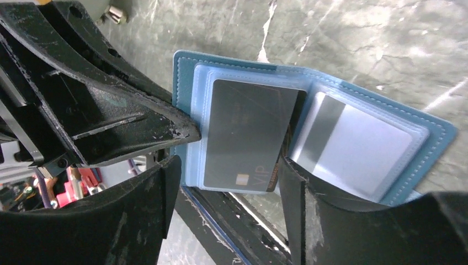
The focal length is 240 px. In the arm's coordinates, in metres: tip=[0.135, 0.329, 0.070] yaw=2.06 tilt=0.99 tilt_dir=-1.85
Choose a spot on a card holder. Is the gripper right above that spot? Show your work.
Card holder: pixel (416, 135)
Where the gripper would land: (245, 156)
Gap right in the image ≈ 0.082 m
Gap up in the image ≈ 0.024 m
Image right, in the arm's axes = (cos(yaw), sin(yaw)) = (cos(2.06), sin(2.06)) = (-0.470, 0.883)
Image up, in the arm's axes = (-sin(yaw), cos(yaw)) = (-0.883, -0.470)
Move = gap right × image right + gap up × image up = 0.082 × (-0.470, 0.883) + 0.024 × (-0.883, -0.470) = (-0.060, 0.061) m
Target = tip + move = (0.135, 0.329) + (-0.060, 0.061) = (0.075, 0.390) m
Length of the move = √((-0.060)² + 0.061²) = 0.086 m
Lined up (within 0.02 m)? 0.086 ≥ 0.02, so no
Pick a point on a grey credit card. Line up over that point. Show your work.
Grey credit card: pixel (252, 107)
Where the gripper would land: (245, 156)
Gap right in the image ≈ 0.009 m
Gap up in the image ≈ 0.034 m
Image right, in the arm's axes = (cos(yaw), sin(yaw)) = (cos(2.06), sin(2.06)) = (-0.470, 0.883)
Image up, in the arm's axes = (-sin(yaw), cos(yaw)) = (-0.883, -0.470)
Move = gap right × image right + gap up × image up = 0.009 × (-0.470, 0.883) + 0.034 × (-0.883, -0.470) = (-0.034, -0.008) m
Target = tip + move = (0.135, 0.329) + (-0.034, -0.008) = (0.101, 0.321) m
Length of the move = √((-0.034)² + (-0.008)²) = 0.035 m
Lined up before the move (within 0.02 m)? 0.035 ≥ 0.02, so no
